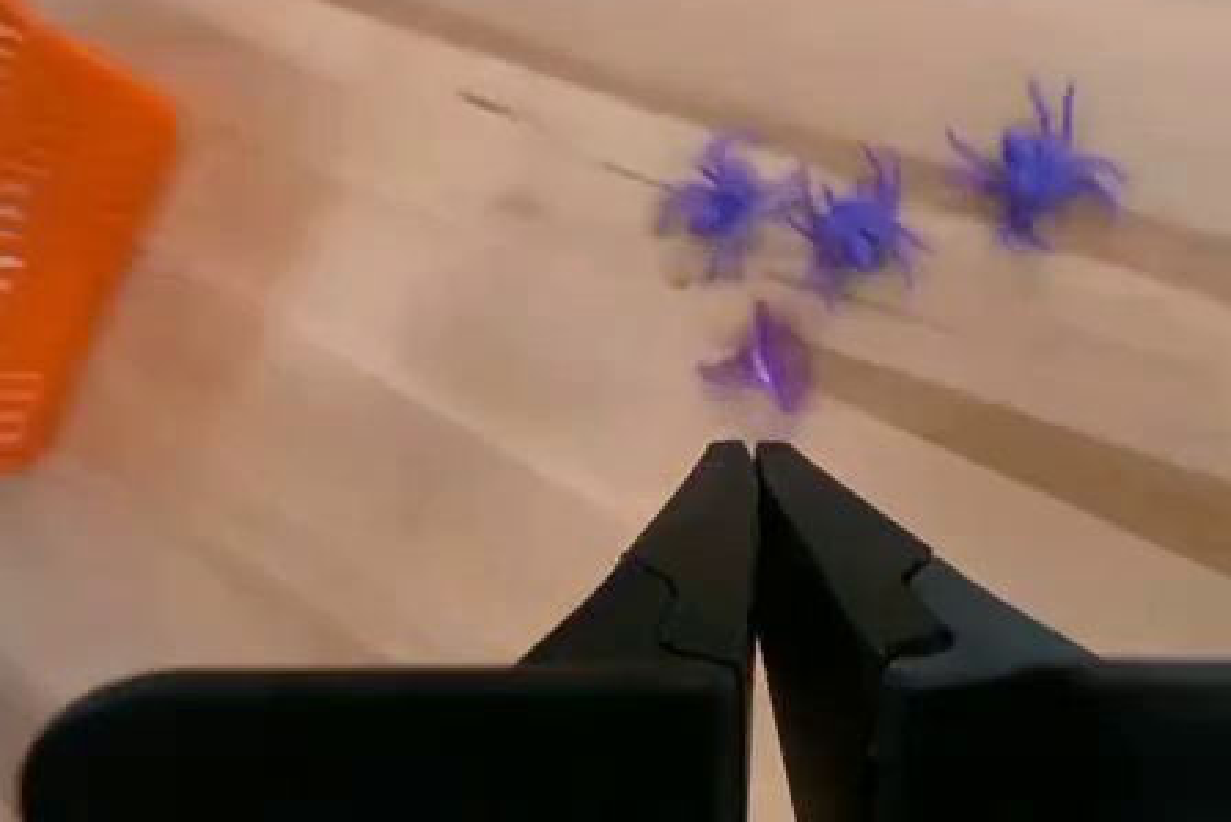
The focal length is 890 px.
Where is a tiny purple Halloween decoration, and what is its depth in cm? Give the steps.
Location: (773, 364)
Opposite edges: (741, 346), (803, 401)
Span in the image = sqrt((803 - 741)**2 + (401 - 346)**2) = 83 px
Real span ~ 1.8 cm
Depth = focal length * real span / span in the image = 890 * 1.8 / 83 = 19.3 cm
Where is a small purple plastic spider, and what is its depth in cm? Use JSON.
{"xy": [858, 235], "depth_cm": 18.3}
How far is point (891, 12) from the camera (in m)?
0.187
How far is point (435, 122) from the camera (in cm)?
23.3
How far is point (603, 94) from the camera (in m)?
0.213
